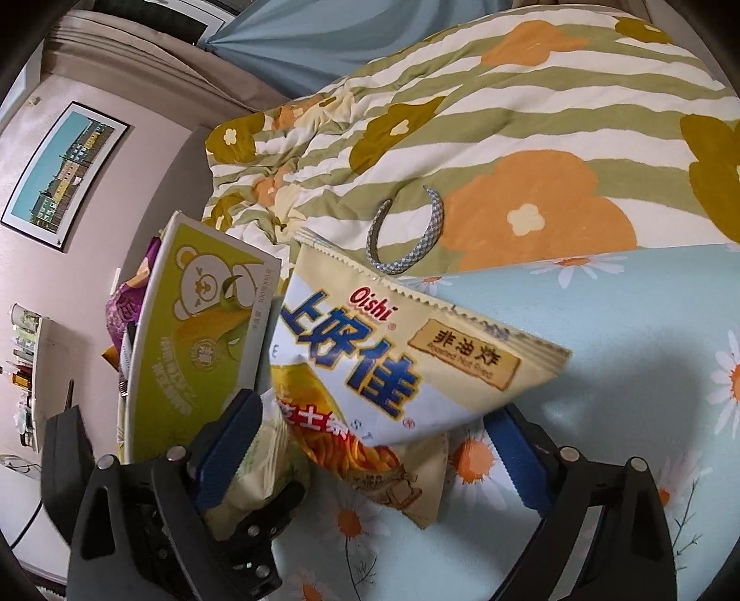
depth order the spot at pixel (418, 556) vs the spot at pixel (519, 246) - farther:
spot at pixel (519, 246)
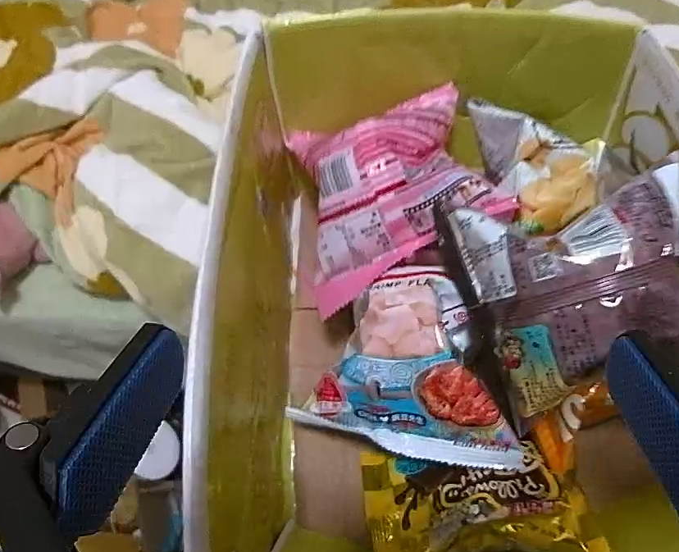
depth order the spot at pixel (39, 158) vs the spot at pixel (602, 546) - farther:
spot at pixel (39, 158)
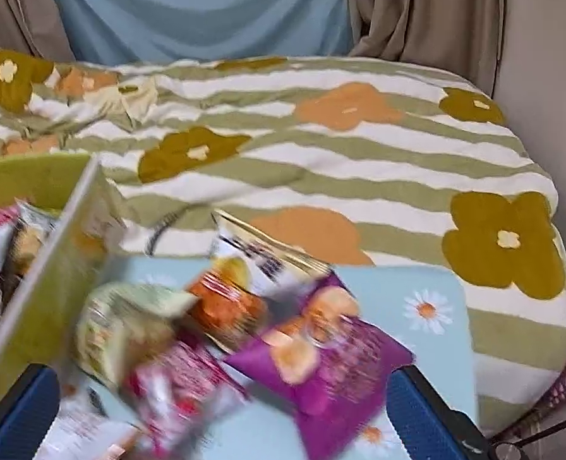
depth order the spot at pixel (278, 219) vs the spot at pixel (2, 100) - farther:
spot at pixel (2, 100)
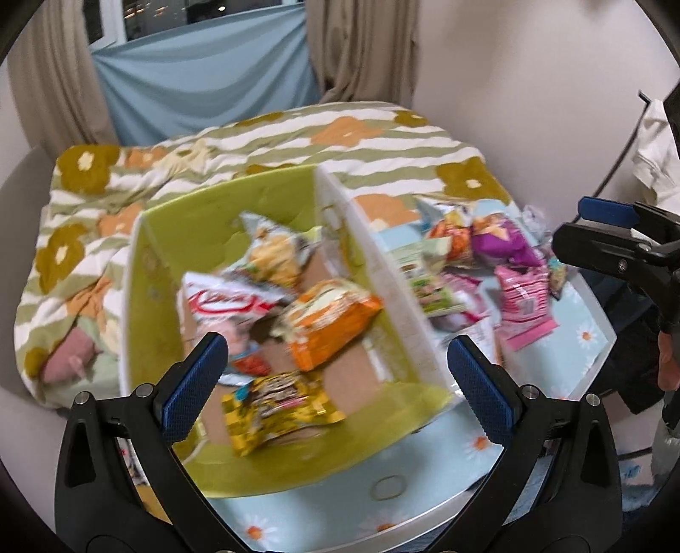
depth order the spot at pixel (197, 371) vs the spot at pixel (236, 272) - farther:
spot at pixel (236, 272)
